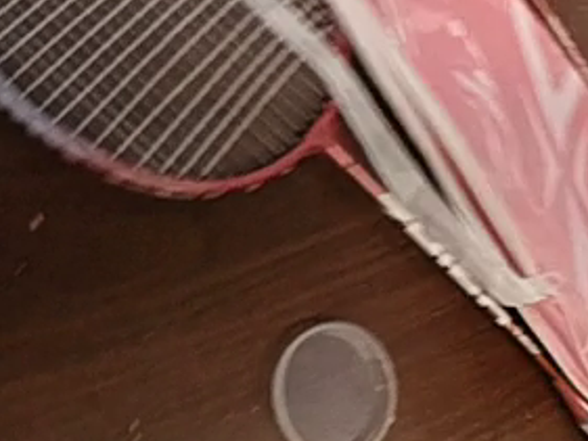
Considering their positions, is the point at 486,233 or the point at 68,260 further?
the point at 486,233

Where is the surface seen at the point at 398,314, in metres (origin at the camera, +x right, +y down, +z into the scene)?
(0.055, 0.049, 0.364)

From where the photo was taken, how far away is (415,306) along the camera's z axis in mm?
371

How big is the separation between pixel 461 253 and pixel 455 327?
0.141ft

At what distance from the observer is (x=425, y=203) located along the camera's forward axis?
375 mm

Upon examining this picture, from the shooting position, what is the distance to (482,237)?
36.7 centimetres

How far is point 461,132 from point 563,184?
4.92 inches

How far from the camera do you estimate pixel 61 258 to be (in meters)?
0.28

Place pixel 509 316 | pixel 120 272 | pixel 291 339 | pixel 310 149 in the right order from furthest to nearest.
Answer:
pixel 509 316, pixel 310 149, pixel 291 339, pixel 120 272

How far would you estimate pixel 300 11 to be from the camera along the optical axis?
373 mm

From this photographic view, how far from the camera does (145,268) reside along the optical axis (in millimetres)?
296

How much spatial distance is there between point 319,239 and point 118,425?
135 millimetres

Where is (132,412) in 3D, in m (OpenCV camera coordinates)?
(-0.065, 0.079, 0.277)

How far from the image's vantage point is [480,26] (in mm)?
458

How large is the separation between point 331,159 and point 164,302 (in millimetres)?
121

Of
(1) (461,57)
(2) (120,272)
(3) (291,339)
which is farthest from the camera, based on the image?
(1) (461,57)

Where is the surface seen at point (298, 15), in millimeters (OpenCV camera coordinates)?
(4, -109, 366)

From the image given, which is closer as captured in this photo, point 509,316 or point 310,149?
point 310,149

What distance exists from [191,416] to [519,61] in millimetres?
337

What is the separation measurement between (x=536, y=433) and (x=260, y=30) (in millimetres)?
283

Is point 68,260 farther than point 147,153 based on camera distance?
No

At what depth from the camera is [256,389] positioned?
309 millimetres

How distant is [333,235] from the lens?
1.159ft
